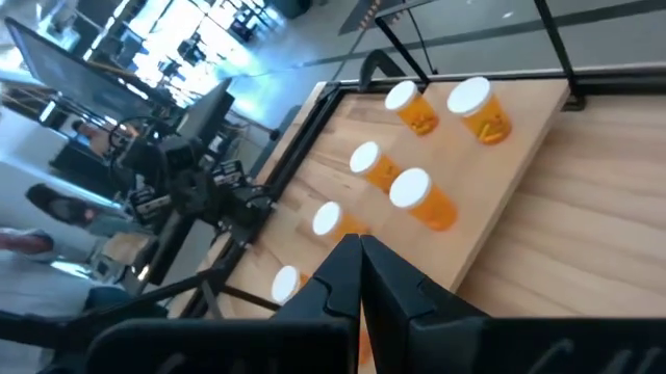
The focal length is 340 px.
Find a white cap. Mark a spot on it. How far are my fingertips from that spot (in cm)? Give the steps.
Where the fingertips would meet: pixel (363, 246), depth: about 10.9 cm
White cap: pixel (470, 95), depth: about 34.7 cm
Forward = object depth - fingertip depth = 34.7 - 10.9 = 23.8 cm
Right of the fingertips: about 13.3 cm
Down from the fingertips: about -11.5 cm
Straight-line distance = sqrt(forward^2 + right^2 + down^2) = sqrt(23.8^2 + 13.3^2 + (-11.5)^2) = 29.6 cm
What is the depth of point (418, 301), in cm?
6.3
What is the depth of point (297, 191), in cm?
73.3
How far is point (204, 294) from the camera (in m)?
0.77
